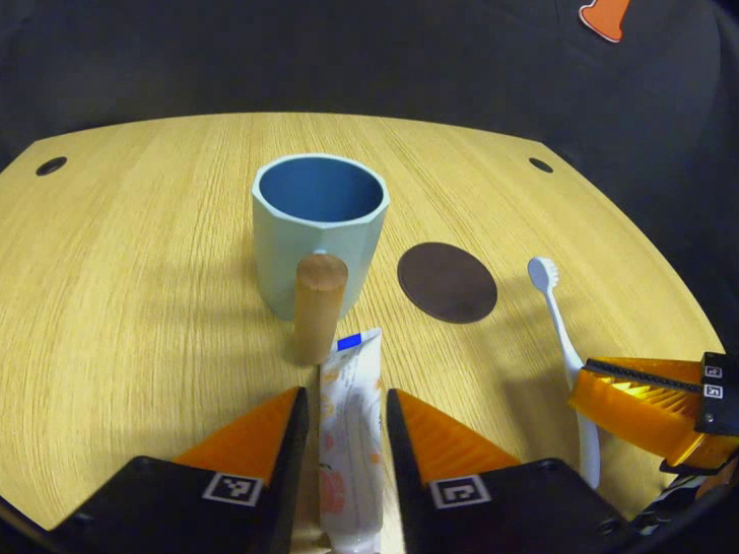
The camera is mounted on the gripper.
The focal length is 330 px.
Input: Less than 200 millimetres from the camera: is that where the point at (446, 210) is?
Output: No.
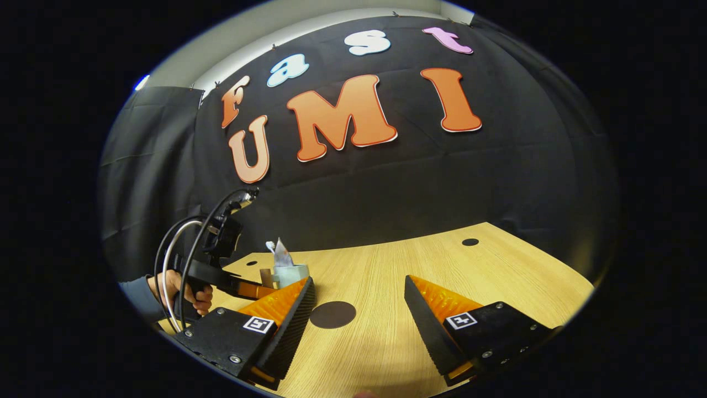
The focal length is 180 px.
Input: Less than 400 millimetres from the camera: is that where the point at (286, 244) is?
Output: No.
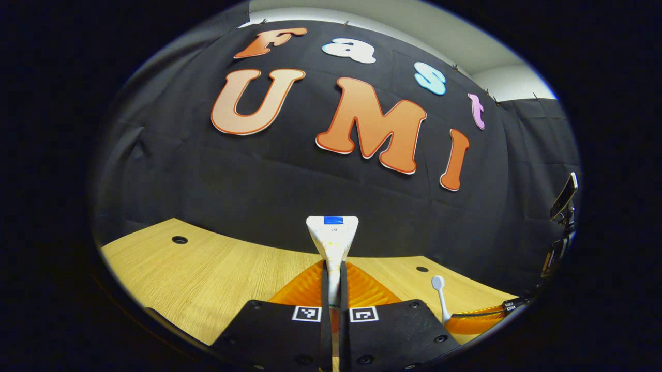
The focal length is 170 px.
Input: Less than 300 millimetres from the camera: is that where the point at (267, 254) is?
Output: No.
